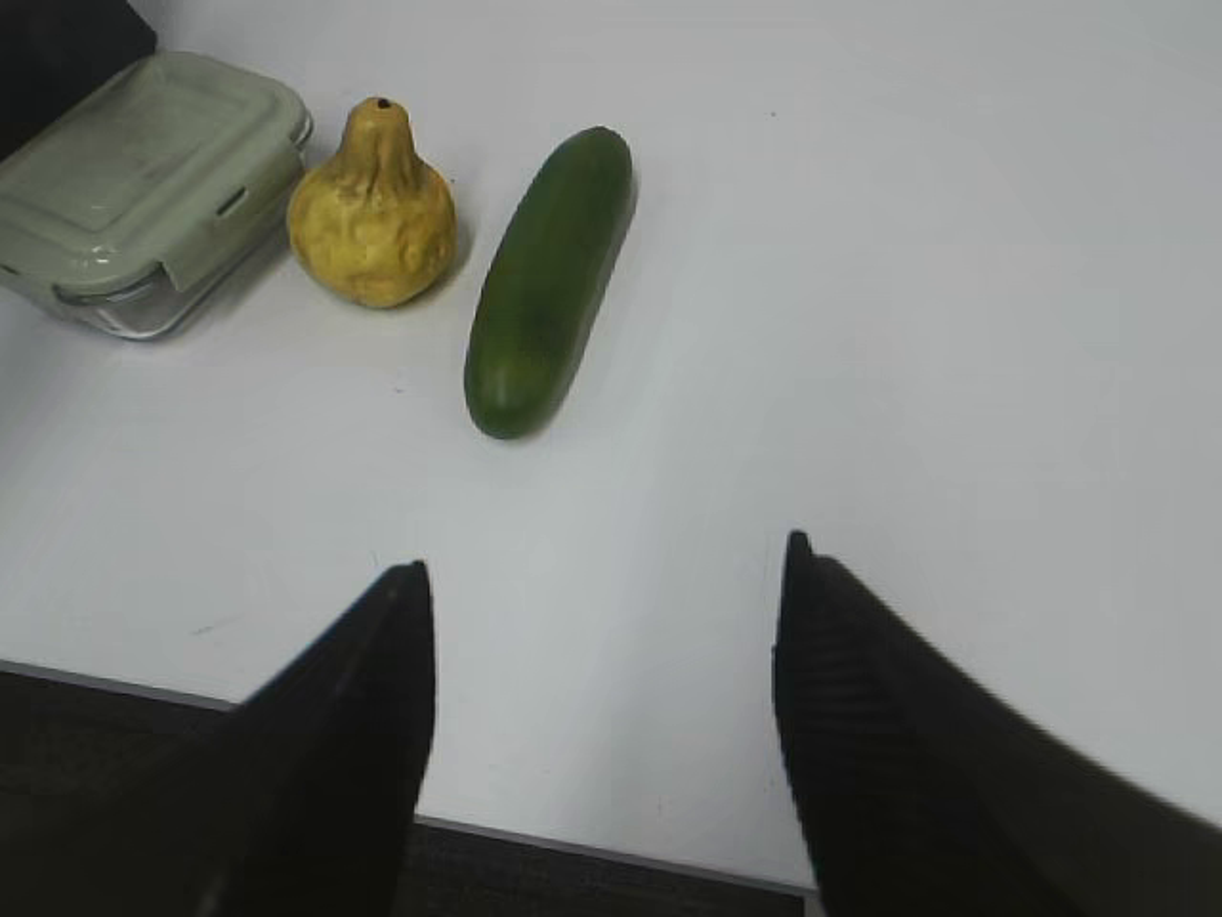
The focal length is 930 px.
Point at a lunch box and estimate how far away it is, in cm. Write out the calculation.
Position in the image: (144, 186)
Edges: (30, 301), (265, 76)
Apparent size = √((265 − 30)² + (301 − 76)²) = 325 px
Physical size ≈ 14.5 cm
Distance from the camera = focal length × physical size / apparent size = 930 × 14.5 / 325 = 41.5 cm
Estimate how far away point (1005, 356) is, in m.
0.419
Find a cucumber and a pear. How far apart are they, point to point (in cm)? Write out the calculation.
Cucumber: pixel (548, 281), depth ≈ 39.9 cm
Pear: pixel (373, 209), depth ≈ 39.7 cm
Offset across the image ≈ 8.0 cm
Depth offset = 39.9 − 39.7 = 0.2 cm
Straight-line distance = √(offset across the image² + depth offset²) = √(8.0² + 0.2²) = 8.0 cm
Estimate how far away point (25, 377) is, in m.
0.422
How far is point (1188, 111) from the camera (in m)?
0.512
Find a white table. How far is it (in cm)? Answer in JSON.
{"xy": [917, 287], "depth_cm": 44.5}
